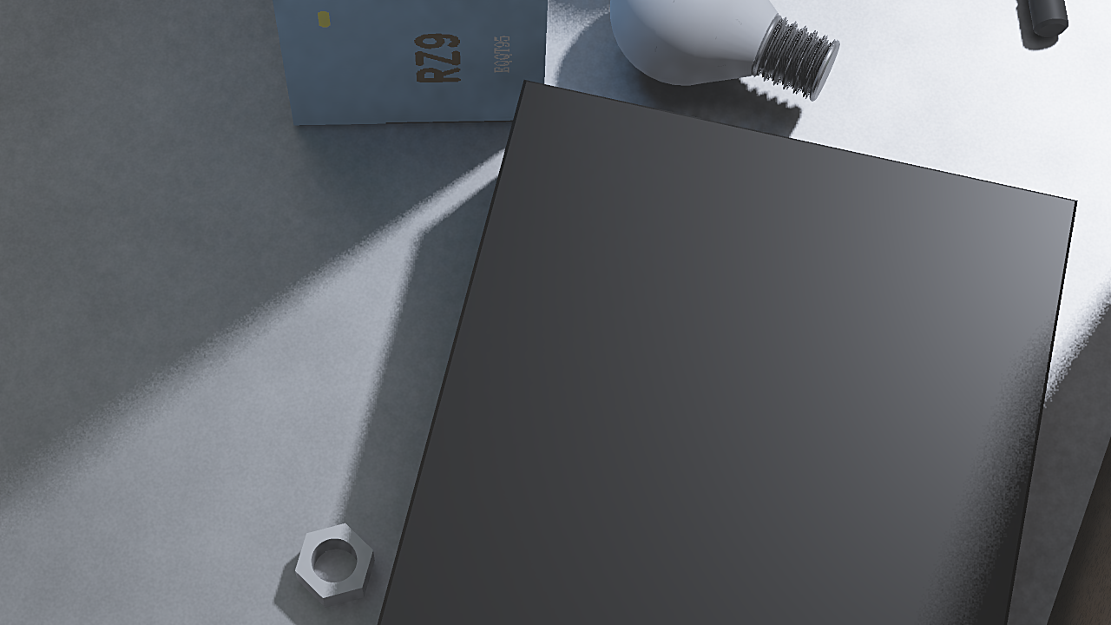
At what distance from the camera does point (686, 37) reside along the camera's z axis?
592 millimetres

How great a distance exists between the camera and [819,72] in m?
0.595

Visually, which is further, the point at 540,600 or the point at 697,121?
the point at 697,121

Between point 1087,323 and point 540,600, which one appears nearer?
point 540,600

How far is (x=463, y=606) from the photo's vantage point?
52.4cm

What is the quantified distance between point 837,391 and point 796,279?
28 mm

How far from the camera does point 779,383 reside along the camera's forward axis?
545 mm

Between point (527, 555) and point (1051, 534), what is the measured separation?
133 millimetres

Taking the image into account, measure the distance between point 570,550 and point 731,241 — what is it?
0.270ft

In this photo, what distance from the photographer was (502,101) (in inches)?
23.83

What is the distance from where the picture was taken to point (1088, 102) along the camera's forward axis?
2.041 feet

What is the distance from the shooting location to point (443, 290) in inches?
23.56

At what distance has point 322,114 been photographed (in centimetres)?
60.8

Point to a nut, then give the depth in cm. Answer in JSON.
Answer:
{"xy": [328, 542], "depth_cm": 56.7}

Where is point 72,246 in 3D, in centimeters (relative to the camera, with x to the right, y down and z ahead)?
(-11.9, -1.6, 60.1)

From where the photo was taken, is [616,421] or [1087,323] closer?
[616,421]

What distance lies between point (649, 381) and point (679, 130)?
0.063 metres

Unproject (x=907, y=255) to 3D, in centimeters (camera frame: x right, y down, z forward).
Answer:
(8.0, -1.3, 55.8)
